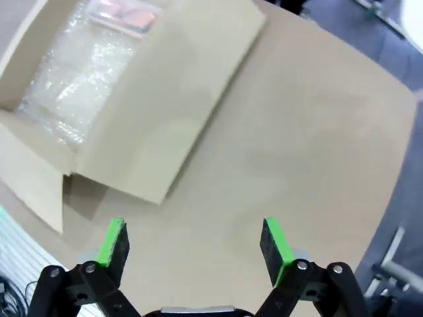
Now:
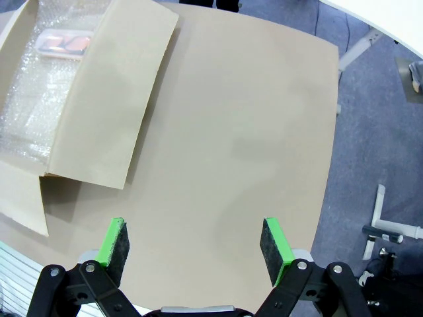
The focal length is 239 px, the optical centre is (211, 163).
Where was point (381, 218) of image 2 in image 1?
[392, 260]
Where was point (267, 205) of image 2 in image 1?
[311, 253]
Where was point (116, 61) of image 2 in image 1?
[185, 53]
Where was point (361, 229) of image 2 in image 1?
[371, 266]
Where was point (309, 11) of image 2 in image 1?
[374, 35]
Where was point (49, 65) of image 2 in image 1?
[98, 34]
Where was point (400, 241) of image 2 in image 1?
[405, 289]
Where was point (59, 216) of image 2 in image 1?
[79, 210]
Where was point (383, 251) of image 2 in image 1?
[385, 293]
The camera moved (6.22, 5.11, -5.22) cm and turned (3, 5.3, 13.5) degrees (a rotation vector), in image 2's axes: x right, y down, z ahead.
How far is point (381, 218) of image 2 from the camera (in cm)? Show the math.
Match in image 1: (392, 260)
Lens distortion: too large to triangulate
Depth by eye ≈ 128.4 cm
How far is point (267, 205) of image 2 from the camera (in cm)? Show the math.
Match in image 1: (311, 253)
Lens distortion: too large to triangulate
Depth by eye ≈ 39.5 cm
